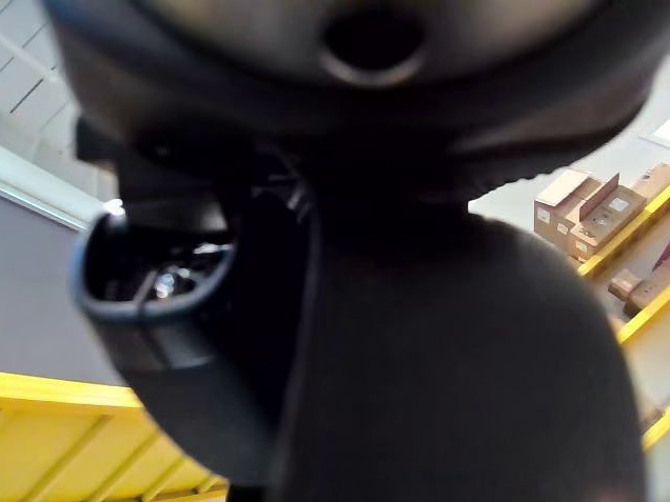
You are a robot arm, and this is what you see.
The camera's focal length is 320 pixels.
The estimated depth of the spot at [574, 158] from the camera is 6 cm.
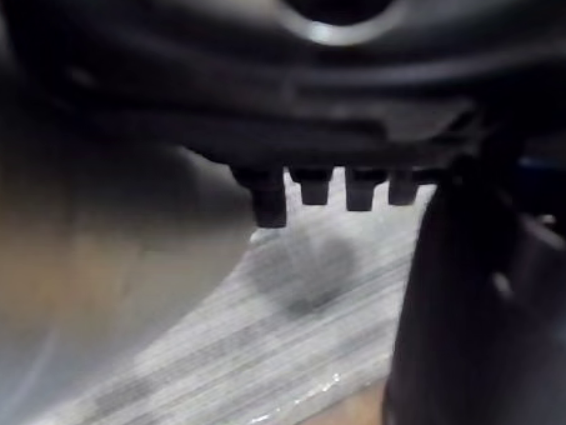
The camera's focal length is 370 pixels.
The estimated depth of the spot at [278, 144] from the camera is 7 cm.
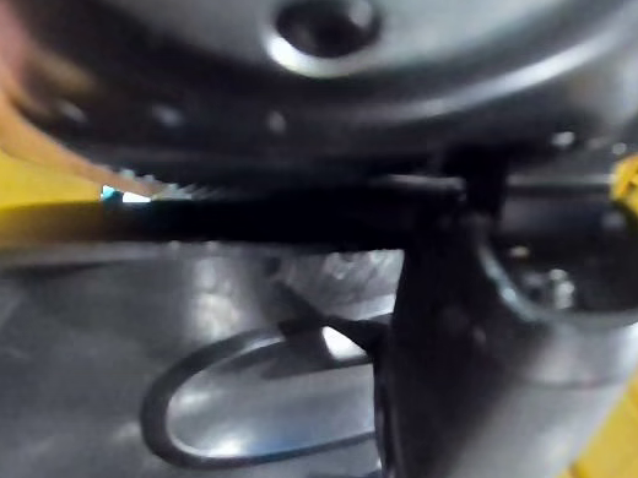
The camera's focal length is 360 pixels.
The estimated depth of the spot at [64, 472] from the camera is 8 cm.
